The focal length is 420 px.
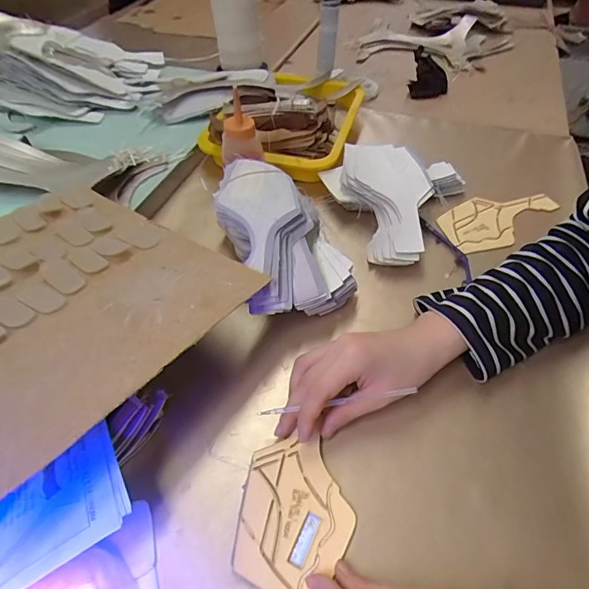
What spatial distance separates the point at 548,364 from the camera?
394 mm

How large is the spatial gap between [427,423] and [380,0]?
3.512ft

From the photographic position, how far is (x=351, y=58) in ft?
2.757

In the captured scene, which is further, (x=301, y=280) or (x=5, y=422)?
(x=301, y=280)

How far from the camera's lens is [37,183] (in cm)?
50.7

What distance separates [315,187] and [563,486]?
0.425m

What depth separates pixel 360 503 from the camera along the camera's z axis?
0.322 meters

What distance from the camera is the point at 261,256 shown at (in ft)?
1.242

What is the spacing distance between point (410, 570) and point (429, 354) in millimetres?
156

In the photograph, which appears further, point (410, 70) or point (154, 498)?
point (410, 70)

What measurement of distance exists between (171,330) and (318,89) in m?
0.496

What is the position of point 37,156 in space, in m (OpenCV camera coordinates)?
(-0.336, -0.180, 0.554)

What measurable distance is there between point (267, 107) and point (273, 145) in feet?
0.187

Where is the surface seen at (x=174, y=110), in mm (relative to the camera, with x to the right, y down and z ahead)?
(-176, -270, 622)

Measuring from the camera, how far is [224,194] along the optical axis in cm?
41.9

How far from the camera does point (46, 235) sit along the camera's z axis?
41.1 centimetres

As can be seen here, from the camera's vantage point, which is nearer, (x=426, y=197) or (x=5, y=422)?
(x=5, y=422)

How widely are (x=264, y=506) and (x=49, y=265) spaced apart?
0.272 meters

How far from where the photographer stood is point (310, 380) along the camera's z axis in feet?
1.106

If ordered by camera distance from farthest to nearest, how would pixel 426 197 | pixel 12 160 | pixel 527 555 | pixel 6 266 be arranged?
pixel 12 160, pixel 426 197, pixel 6 266, pixel 527 555

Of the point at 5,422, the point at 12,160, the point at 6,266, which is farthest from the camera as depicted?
the point at 12,160

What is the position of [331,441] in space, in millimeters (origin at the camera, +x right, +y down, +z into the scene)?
(31, 121, 350)

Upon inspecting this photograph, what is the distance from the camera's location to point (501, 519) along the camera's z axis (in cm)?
31.3
